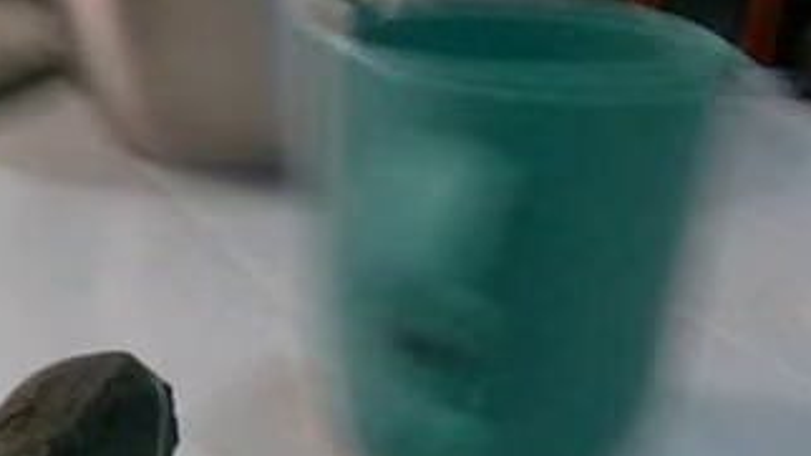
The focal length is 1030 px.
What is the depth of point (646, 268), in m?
0.177
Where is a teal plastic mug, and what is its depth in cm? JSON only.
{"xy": [499, 248], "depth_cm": 16.8}
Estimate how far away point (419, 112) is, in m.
0.167
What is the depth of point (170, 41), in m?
0.382
